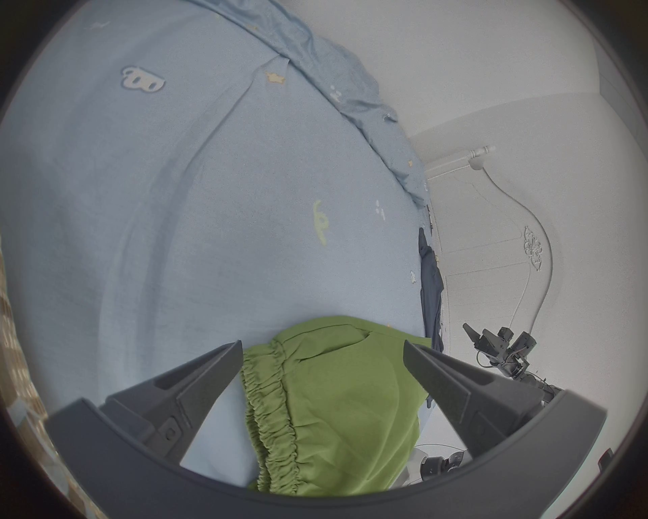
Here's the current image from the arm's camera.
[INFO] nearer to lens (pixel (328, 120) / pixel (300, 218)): Pixel (300, 218).
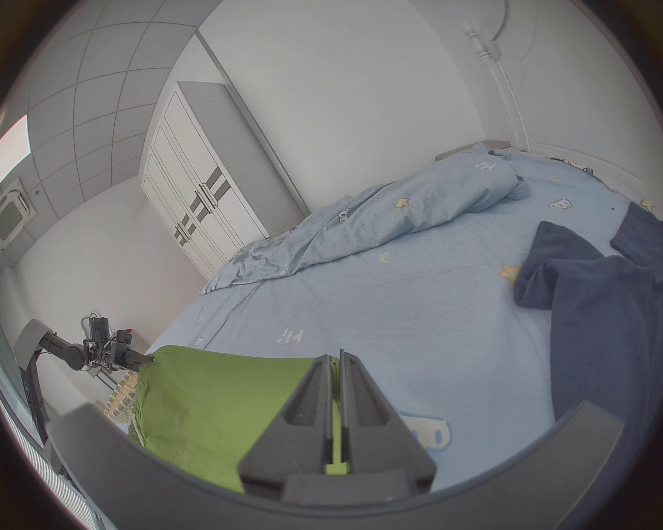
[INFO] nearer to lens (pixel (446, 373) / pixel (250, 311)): Pixel (446, 373).
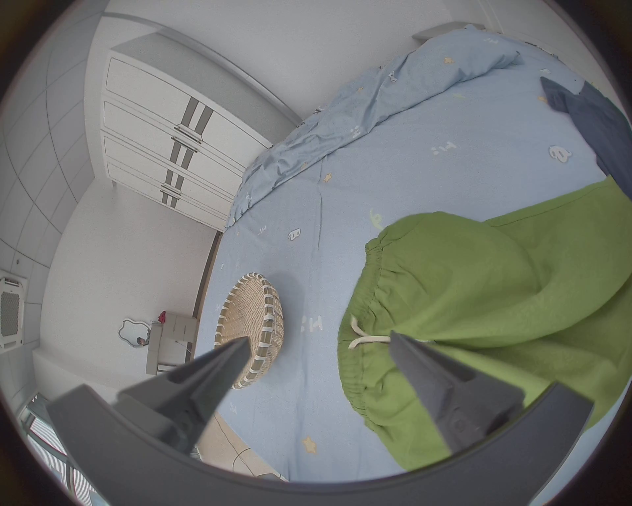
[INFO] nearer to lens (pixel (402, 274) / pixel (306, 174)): Pixel (402, 274).
